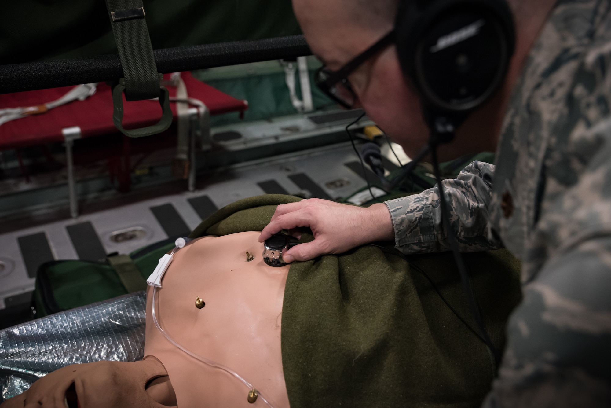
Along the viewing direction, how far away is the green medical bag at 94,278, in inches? Estimated at 51.6 in.
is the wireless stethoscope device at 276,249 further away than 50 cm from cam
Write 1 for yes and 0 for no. 1
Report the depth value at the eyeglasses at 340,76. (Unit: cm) About 75.2 cm from the camera.
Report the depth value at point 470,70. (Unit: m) It's roughly 0.675 m from the lens.
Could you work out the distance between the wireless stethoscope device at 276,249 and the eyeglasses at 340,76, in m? It comes to 0.306 m.
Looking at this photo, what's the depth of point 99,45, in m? Maybe 0.994 m.
